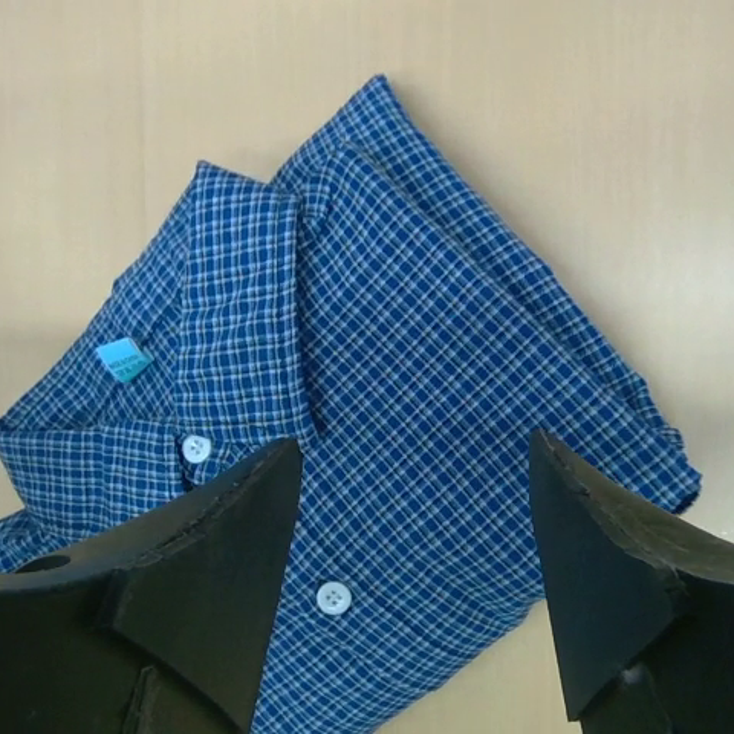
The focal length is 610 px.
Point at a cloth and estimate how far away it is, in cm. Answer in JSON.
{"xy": [347, 306], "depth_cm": 22.4}
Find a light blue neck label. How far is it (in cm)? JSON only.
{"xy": [123, 358], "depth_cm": 24.9}
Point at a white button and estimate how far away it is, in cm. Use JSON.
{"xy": [334, 597], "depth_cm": 22.7}
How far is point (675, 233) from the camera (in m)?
0.231
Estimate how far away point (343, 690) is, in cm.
24.2
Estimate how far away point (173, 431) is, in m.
0.240
